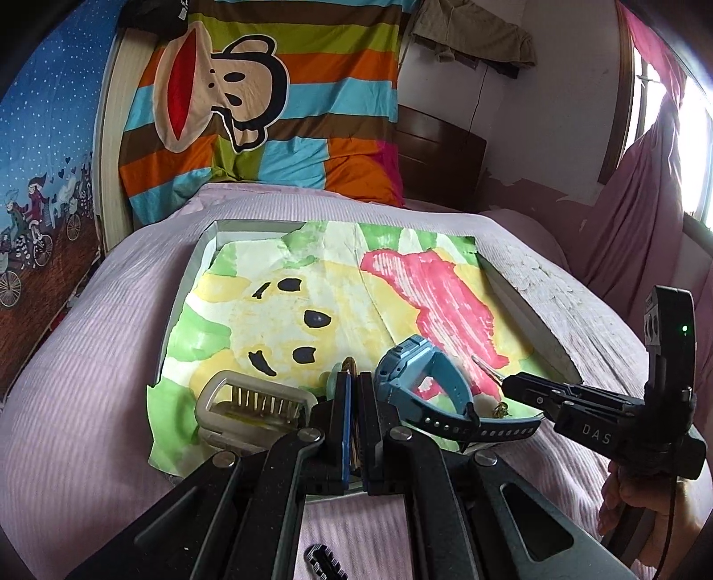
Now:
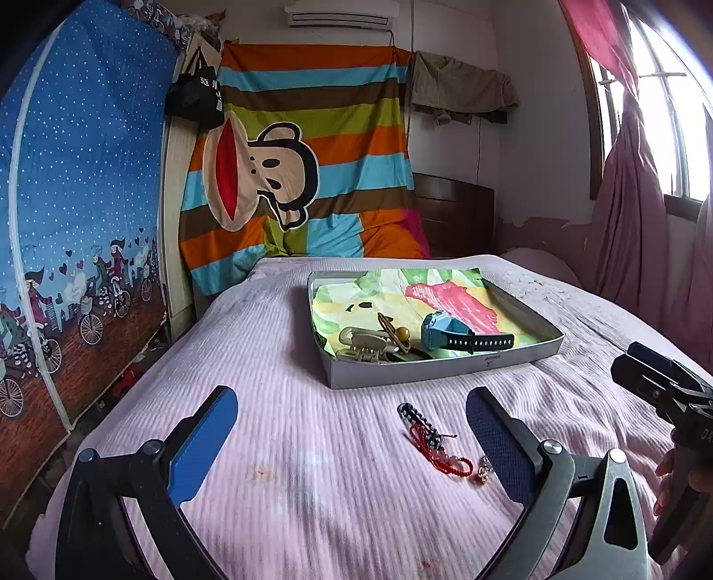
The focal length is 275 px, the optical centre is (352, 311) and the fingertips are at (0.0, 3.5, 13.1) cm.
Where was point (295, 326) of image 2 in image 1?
[148, 343]
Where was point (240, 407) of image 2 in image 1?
out of view
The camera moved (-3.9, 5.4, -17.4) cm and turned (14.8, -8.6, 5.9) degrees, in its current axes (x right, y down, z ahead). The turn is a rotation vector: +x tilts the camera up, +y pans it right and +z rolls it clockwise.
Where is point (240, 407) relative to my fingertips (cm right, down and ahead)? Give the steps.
Same point in image 1: out of view, so can't triangulate
Depth by eye ≈ 18.6 cm
Right of the camera ≈ -8.4 cm
Down from the camera ≈ 7.2 cm
Offset = (right, down, depth) - fingertips = (-8.4, 7.2, 18.6) - (0.0, 3.5, 13.1) = (-8.4, 3.7, 5.5) cm
Between the fingers? no
